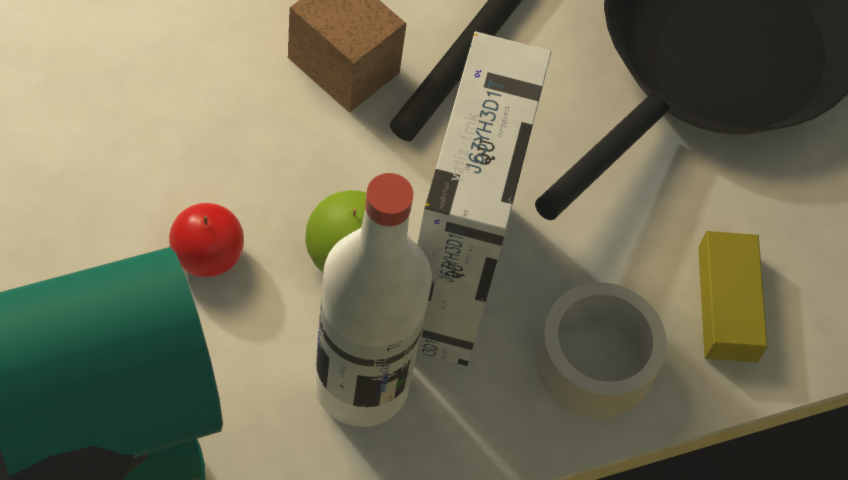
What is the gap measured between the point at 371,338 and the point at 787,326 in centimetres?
40.6

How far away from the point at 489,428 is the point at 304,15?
38.0 cm

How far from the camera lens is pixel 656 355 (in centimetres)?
129.5

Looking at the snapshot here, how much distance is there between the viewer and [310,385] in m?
1.307

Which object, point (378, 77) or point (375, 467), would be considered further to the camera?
point (378, 77)

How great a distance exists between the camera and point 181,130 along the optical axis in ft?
4.622

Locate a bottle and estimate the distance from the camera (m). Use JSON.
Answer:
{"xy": [372, 310], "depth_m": 1.124}

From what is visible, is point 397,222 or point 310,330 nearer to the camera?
point 397,222

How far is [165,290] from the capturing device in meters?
0.884

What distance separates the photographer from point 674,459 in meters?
2.209

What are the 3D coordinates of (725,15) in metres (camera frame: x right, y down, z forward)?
(0.278, -0.207, 1.518)

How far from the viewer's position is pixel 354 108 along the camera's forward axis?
4.705 feet

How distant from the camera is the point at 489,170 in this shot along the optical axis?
1.149 meters

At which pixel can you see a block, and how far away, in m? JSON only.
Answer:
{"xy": [732, 297], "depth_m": 1.345}

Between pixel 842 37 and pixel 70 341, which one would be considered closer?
pixel 70 341

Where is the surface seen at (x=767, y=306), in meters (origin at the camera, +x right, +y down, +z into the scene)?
(0.288, 0.056, 1.380)

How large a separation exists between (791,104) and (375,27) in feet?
1.265

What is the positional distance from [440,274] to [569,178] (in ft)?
0.615

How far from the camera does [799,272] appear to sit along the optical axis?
1.399 meters
